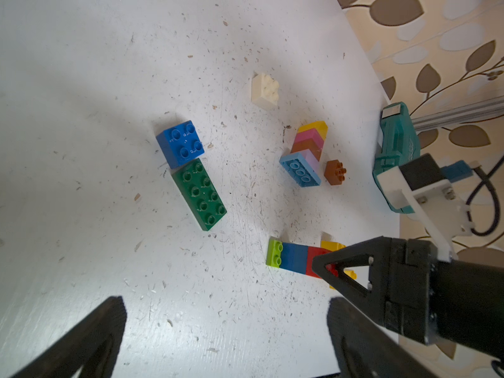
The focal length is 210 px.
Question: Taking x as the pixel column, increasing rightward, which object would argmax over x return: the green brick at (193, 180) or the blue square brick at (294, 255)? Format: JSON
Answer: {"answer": "the blue square brick"}

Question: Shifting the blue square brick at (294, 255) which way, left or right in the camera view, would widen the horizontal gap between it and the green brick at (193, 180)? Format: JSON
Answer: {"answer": "right"}

